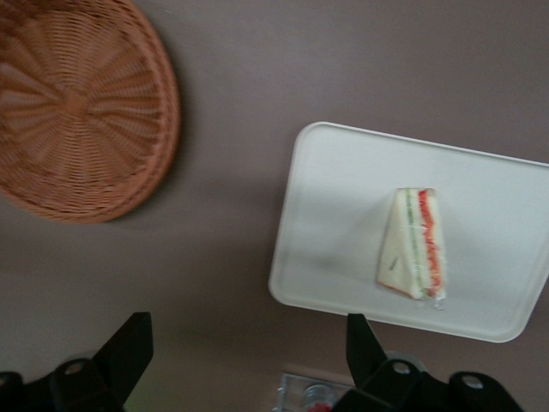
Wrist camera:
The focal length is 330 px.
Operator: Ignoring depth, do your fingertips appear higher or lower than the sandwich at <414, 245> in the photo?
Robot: Lower
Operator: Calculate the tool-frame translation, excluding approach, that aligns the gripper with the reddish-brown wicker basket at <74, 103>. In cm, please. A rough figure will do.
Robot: 25 cm left, then 14 cm up
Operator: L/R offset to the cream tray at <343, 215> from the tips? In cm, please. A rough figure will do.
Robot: 11 cm right
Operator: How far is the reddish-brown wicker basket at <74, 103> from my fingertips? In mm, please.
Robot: 408 mm
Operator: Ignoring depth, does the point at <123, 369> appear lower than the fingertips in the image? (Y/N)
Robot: Y
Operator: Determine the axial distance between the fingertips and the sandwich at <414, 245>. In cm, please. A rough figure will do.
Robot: 22 cm
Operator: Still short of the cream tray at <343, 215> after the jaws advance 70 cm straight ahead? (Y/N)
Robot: N
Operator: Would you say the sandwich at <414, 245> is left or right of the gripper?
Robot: Right
